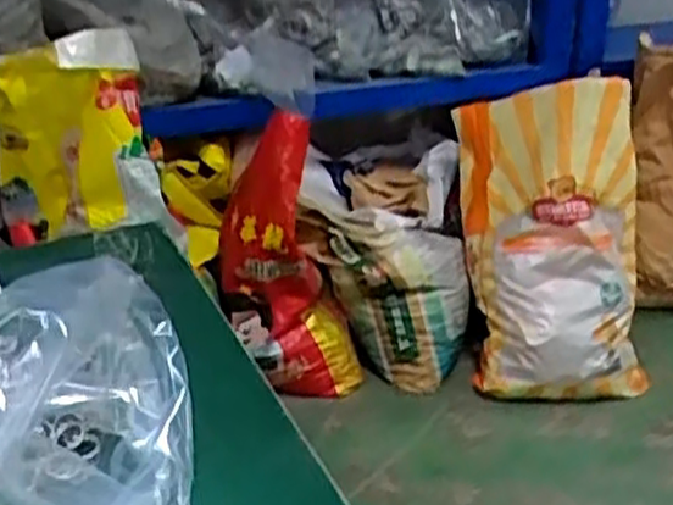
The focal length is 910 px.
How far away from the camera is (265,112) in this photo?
179.7 centimetres

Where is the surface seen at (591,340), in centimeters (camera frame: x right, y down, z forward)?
(50.3, 17.4, 180.4)

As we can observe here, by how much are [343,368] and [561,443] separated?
464mm

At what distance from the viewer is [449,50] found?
1945 mm

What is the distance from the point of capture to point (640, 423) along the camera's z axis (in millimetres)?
1819

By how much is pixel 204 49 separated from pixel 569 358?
3.064ft

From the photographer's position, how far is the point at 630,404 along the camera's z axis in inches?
73.29

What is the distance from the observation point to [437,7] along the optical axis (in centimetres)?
189.9

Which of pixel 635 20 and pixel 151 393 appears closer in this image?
pixel 151 393

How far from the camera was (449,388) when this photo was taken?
6.264 feet

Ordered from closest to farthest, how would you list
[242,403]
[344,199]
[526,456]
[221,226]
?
[242,403]
[526,456]
[221,226]
[344,199]

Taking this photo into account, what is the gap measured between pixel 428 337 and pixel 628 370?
410 mm

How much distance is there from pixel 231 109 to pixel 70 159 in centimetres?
33.1

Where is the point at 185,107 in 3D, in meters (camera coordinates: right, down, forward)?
(-0.299, -0.287, 1.806)

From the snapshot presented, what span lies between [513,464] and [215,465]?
4.110ft

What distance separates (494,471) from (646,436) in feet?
1.104

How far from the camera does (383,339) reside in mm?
1916

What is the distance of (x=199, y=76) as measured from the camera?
1.790 meters

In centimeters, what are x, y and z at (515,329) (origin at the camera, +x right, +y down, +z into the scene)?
(36.2, 15.7, 185.6)

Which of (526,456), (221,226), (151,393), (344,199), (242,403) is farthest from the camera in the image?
(344,199)

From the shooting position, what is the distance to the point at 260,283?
1.767 meters

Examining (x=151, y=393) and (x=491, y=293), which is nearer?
(x=151, y=393)
